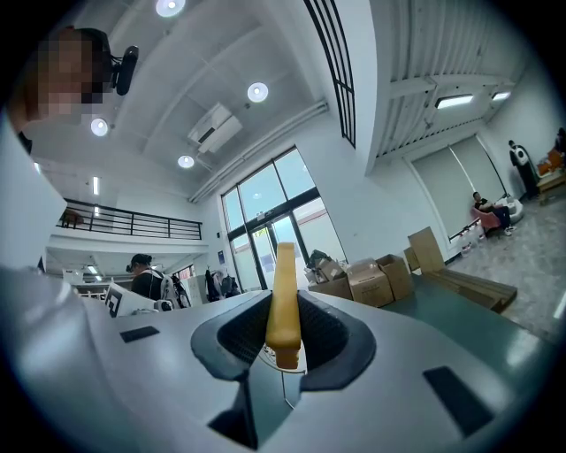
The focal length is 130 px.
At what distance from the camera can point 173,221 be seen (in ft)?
12.903

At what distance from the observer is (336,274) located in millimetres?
2303

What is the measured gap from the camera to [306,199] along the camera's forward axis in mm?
3552

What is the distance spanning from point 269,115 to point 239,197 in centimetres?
303.7

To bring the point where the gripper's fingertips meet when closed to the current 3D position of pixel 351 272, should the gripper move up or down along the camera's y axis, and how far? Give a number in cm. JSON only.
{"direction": "down", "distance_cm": 77.5}

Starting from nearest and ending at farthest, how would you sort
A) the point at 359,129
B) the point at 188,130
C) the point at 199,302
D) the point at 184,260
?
the point at 359,129 < the point at 188,130 < the point at 199,302 < the point at 184,260

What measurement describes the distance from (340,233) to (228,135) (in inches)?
166.82

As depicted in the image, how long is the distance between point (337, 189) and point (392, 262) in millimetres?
1975

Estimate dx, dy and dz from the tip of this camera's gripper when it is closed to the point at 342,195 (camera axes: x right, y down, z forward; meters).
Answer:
(1.394, -0.747, 2.863)

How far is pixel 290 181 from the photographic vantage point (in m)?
3.864

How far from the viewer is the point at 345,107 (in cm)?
204.1

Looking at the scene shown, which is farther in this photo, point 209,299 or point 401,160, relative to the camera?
point 209,299

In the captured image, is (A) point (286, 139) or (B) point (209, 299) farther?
(A) point (286, 139)

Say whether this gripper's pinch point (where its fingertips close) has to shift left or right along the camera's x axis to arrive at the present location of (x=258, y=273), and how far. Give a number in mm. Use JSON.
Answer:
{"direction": "left", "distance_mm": 763}

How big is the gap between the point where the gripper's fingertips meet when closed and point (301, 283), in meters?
3.618

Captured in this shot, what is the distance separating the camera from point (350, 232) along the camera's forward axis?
2.803 m

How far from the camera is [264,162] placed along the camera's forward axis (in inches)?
165.88

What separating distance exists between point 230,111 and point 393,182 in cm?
457.4

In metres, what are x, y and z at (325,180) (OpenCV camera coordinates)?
(1.039, -1.148, 3.208)

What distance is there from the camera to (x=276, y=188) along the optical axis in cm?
403.9

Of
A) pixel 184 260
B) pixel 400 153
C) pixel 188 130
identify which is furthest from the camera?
pixel 184 260

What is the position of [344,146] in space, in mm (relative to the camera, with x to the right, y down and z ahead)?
(1594, -2083, 3051)

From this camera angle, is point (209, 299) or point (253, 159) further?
point (253, 159)

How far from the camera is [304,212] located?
3.593 meters

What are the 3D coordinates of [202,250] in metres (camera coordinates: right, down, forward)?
(-2.972, 0.927, 4.365)

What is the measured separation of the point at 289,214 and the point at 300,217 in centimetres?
31.5

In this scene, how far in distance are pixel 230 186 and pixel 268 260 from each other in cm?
307.6
